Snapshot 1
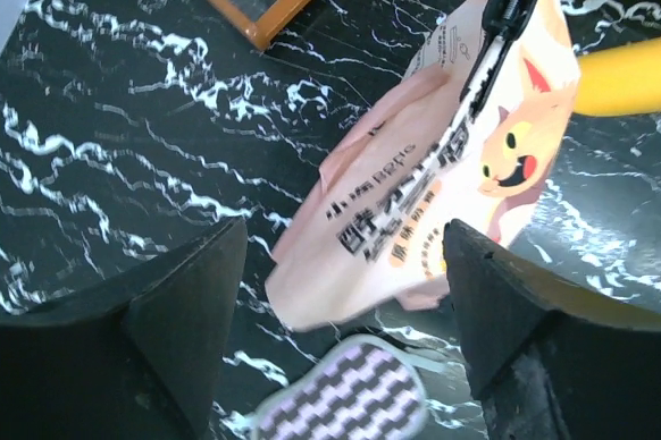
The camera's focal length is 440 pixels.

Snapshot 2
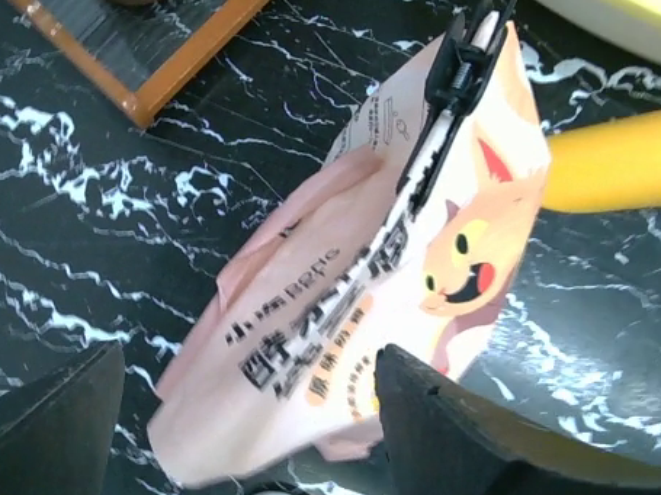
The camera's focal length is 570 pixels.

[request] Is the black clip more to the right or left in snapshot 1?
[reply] right
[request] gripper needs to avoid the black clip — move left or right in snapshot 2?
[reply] left
